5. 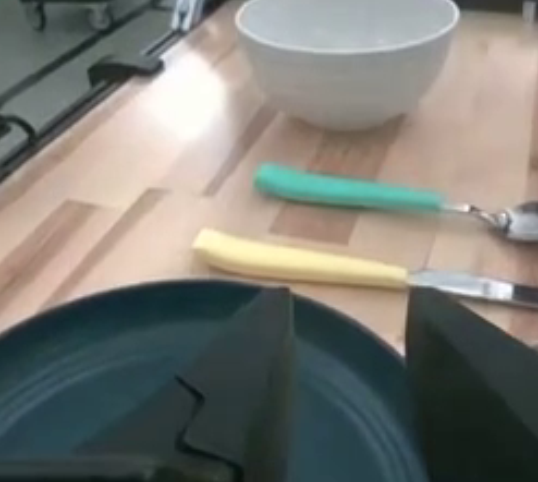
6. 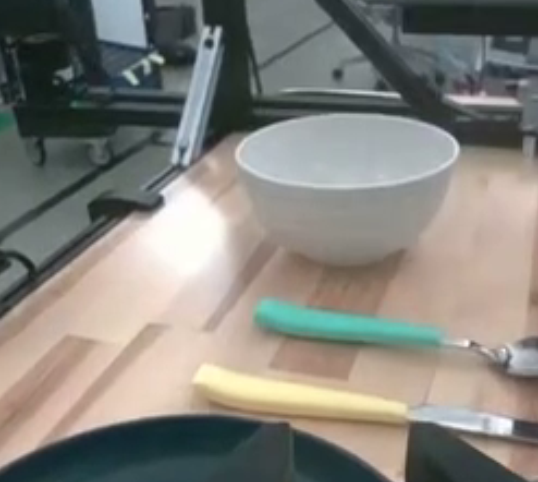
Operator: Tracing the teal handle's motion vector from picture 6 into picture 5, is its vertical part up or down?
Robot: up
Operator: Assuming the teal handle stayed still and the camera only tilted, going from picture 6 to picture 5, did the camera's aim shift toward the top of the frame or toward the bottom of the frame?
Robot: toward the bottom of the frame
